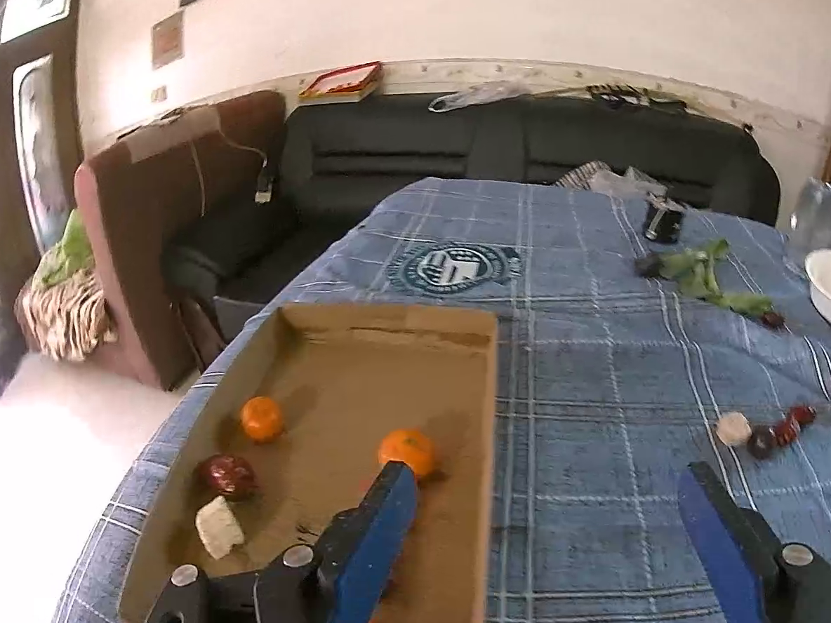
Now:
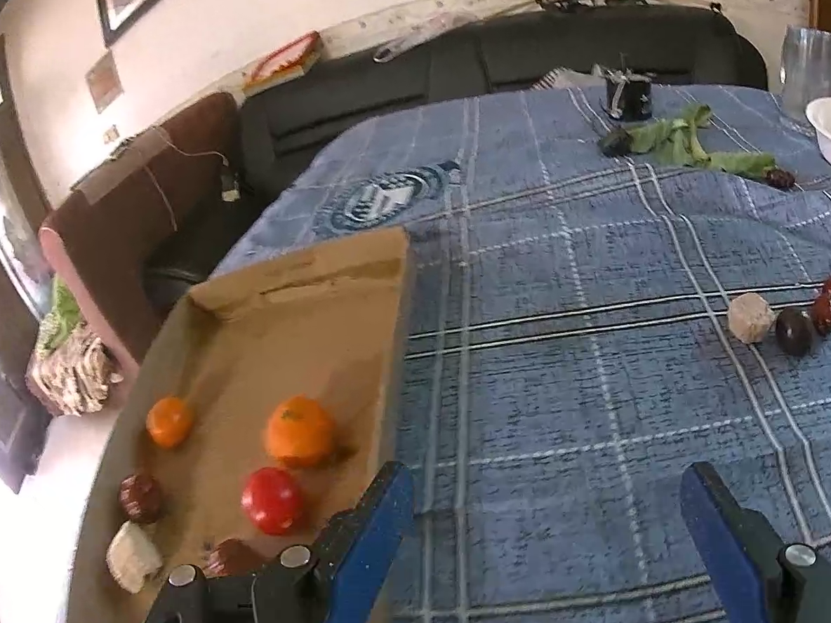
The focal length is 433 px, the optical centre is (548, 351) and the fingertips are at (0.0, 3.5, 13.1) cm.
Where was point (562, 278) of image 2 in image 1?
[603, 377]
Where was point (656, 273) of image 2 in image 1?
[671, 386]
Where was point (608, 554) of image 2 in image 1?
[627, 567]
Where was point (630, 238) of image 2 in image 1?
[656, 355]
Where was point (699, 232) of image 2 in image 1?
[705, 358]
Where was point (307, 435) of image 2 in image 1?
[421, 460]
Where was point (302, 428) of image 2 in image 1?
[417, 454]
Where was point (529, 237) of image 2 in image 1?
[581, 339]
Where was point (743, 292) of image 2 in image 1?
[731, 410]
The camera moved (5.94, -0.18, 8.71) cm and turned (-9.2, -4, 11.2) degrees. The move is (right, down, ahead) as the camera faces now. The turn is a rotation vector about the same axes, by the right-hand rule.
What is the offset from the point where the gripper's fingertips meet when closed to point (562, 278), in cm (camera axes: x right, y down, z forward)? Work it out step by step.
Match in image 1: (603, 377)
Lens distortion: small
Corrected for the turn = (603, 377) rotated by (9.2, 4, -11.2) degrees = (632, 293)
Disparity in x = 632 - 562 = 70 px
Pixels from centre = 632 - 548 = 84 px
Depth = (focal length × move right - pixels from centre × move ahead) / disparity = (433 × 5.94 - 84 × 8.71) / 70 = (2572.02 - 731.64) / 70 = 1840.38 / 70 = 26.3 cm
Right of the camera = (x - centre x) × depth / focal length = (562 - 548) × 26.3 / 433 = 0.9 cm
Down from the camera = (y - centre y) × depth / focal length = (278 - 351) × 26.3 / 433 = -4.4 cm
Offset = (right, down, depth) - fingertips = (0.9, -4.4, 26.3) - (0.0, 3.5, 13.1) = (0.9, -7.9, 13.2) cm
Would the fingertips close on that exact spot? no
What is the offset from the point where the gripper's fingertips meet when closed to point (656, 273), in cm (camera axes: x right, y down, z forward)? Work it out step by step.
Match in image 1: (671, 386)
Lens distortion: small
Corrected for the turn = (671, 386) rotated by (9.2, 4, -11.2) degrees = (703, 288)
Disparity in x = 703 - 656 = 47 px
Pixels from centre = 703 - 548 = 155 px
Depth = (focal length × move right - pixels from centre × move ahead) / disparity = (433 × 5.94 - 155 × 8.71) / 47 = (2572.02 - 1350.05) / 47 = 1221.97 / 47 = 26.0 cm
Right of the camera ≈ 6.7 cm
Down from the camera ≈ -4.8 cm
Offset = (right, down, depth) - fingertips = (6.7, -4.8, 26.0) - (0.0, 3.5, 13.1) = (6.7, -8.3, 12.9) cm
Would the fingertips close on that exact spot? no
